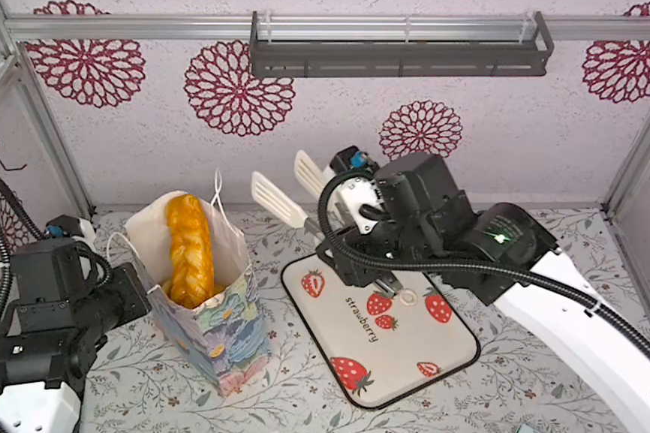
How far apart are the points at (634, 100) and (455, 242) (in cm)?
82.2
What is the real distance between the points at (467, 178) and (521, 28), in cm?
36.9
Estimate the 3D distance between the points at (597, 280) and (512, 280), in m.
0.757
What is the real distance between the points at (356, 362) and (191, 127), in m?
0.571
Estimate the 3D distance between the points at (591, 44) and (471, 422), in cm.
69.7
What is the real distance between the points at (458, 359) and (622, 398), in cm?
53.2
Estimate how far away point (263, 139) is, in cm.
115.3
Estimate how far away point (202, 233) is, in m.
0.854
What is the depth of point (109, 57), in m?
1.005
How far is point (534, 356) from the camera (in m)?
1.010
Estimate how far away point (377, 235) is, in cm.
61.1
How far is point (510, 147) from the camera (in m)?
1.172
